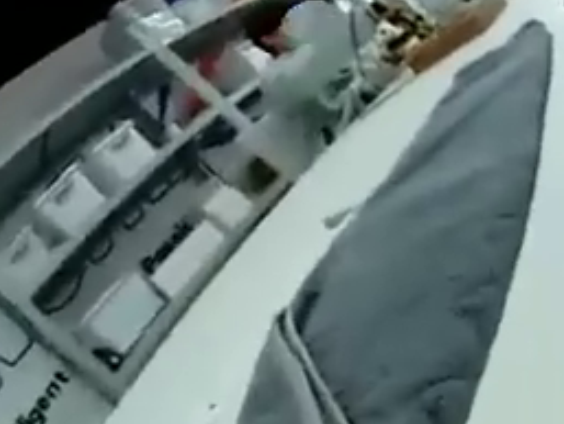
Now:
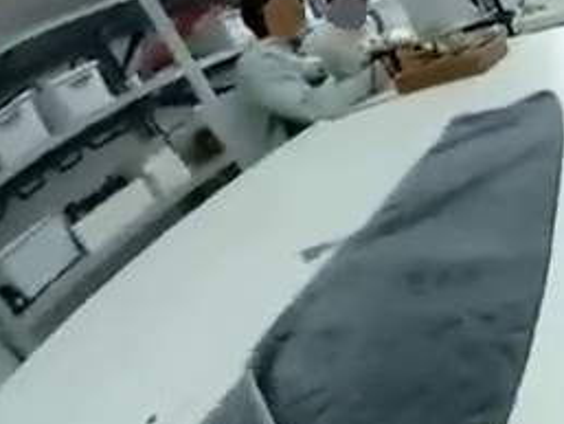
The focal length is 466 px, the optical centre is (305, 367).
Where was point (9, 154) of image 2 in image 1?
[71, 225]
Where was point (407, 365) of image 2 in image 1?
[411, 283]
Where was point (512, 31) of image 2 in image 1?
out of view
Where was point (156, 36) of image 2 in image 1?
[183, 83]
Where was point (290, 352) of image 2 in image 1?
[317, 309]
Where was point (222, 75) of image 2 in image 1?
[257, 104]
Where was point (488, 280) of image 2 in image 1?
[483, 188]
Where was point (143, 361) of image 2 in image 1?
[209, 365]
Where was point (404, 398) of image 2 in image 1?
[408, 310]
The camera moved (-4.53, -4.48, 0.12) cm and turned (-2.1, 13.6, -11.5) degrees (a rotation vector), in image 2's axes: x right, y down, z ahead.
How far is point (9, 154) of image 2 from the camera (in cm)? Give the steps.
Same point in image 1: (71, 225)
Lens distortion: too large to triangulate
Depth ≈ 152.8 cm
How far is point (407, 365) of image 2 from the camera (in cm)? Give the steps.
Same point in image 1: (411, 283)
Lens distortion: small
With the camera's turn undone = (411, 283) rotated by (2.1, -13.6, 11.5) degrees = (316, 279)
Parallax in x = 316 − 407 = -91 px
Pixels from centre = 316 − 305 = 11 px
Depth = (focal length × move right − pixels from centre × move ahead) / parallax = (466 × (-4.53) − 11 × 0.12) / (-91) = (-2110.98 − 1.32) / (-91) = -2112.3 / (-91) = 23.2 cm
